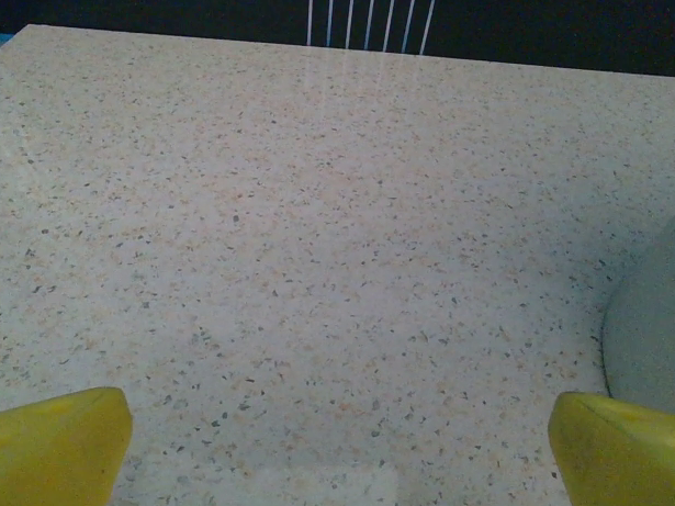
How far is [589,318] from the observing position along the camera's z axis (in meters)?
0.217

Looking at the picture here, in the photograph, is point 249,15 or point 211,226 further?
point 249,15

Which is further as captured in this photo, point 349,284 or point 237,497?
point 349,284

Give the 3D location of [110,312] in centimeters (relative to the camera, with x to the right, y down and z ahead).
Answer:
(-10.4, 2.7, 19.2)

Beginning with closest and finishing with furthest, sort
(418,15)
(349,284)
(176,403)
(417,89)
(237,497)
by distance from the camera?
(237,497) → (176,403) → (349,284) → (417,89) → (418,15)

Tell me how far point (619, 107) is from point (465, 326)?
31.2 cm

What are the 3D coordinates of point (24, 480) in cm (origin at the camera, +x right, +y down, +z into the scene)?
(-4.8, 3.5, 6.4)

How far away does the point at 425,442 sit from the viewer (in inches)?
6.57

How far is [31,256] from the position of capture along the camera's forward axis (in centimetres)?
20.9

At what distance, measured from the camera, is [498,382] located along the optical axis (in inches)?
7.39

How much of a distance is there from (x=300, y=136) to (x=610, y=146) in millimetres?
244

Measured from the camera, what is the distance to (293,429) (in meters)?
0.165

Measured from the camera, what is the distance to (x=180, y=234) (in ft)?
0.751

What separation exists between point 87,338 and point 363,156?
19.8 cm

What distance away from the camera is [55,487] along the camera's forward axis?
0.070 meters

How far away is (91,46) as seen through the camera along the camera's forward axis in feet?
1.202

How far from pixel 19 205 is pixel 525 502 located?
282 millimetres

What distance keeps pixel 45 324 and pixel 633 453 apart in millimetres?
212

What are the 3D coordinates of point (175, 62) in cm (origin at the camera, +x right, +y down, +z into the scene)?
(-13.9, -16.3, 36.2)

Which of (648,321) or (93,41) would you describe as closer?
(648,321)

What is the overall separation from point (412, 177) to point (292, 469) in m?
0.193

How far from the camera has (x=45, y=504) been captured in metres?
0.068

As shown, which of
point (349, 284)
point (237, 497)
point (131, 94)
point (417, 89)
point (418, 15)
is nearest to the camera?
point (237, 497)
